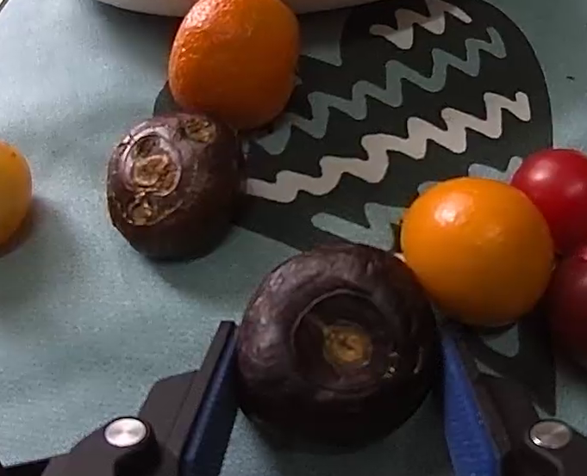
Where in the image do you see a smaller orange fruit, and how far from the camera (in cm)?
(477, 251), 11.0 cm

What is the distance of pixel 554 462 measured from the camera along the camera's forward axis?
2.72 inches

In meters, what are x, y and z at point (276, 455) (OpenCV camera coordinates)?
(-0.005, 0.052, 0.118)

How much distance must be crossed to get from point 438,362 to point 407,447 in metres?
0.023

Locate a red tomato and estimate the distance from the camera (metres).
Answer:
(565, 197), 0.123 metres

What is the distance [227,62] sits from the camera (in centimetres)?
14.7

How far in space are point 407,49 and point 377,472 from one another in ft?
0.491

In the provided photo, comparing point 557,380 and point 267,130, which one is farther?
point 267,130

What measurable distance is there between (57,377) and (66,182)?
0.068 m

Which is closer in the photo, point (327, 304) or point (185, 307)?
point (327, 304)

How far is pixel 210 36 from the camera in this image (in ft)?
0.476

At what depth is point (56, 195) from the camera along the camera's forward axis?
6.50 inches

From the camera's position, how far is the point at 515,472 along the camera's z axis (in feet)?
0.242

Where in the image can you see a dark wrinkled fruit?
(173, 184)

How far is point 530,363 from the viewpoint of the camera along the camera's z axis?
123 mm

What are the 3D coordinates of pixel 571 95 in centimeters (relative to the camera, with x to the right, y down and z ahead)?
(10.4, -5.3, 17.4)

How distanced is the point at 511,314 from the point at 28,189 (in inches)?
5.71

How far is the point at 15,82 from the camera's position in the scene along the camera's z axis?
0.649ft

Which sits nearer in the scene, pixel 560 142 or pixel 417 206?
pixel 417 206

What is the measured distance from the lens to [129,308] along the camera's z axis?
14.1cm
